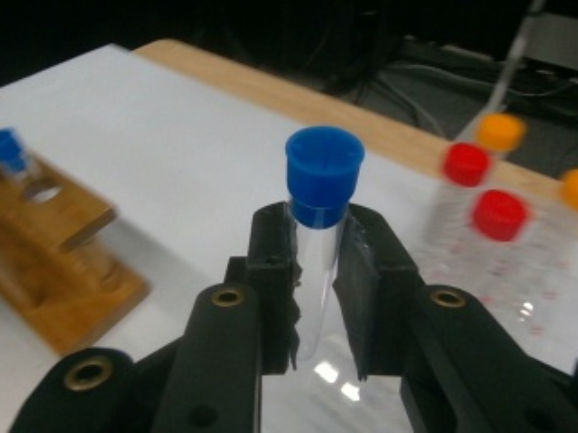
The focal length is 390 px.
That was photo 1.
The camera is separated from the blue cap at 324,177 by 68 millimeters.
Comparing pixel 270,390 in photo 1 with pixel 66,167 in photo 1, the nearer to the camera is pixel 270,390 in photo 1.
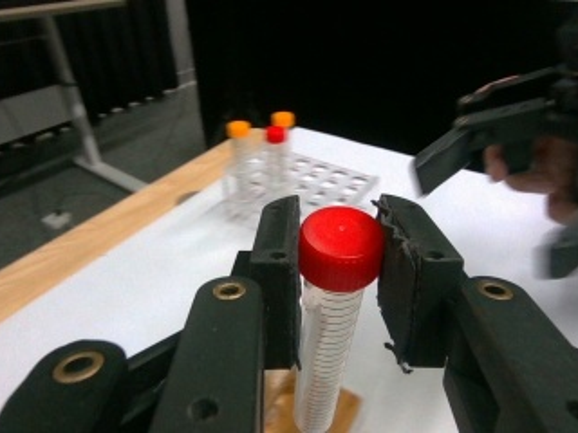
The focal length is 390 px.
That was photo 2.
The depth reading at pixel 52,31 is 1475 millimeters.
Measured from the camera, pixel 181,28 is 2553 millimeters away.
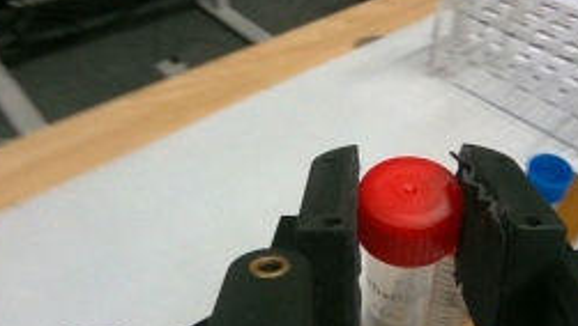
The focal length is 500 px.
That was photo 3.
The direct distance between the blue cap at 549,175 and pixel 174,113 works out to 339 millimeters.
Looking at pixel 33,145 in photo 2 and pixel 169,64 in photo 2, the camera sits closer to pixel 33,145 in photo 2.
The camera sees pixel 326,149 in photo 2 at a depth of 628 millimeters.
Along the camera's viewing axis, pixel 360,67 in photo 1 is 1641 millimeters out.
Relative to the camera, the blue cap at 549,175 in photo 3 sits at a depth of 164 millimeters.
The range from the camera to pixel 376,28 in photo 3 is 550 millimeters.
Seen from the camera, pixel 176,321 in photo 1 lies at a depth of 258 millimeters.
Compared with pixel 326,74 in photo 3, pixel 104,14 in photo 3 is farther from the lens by 1509 millimeters.
